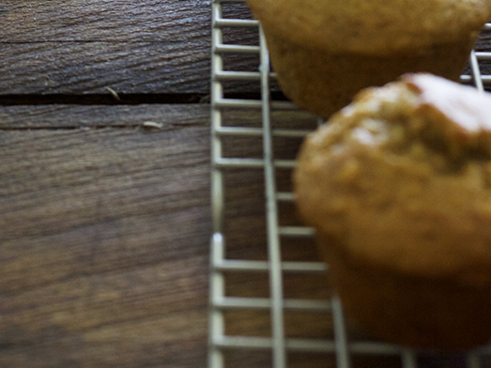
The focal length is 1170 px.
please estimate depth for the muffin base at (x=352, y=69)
Depth: 0.340 metres.

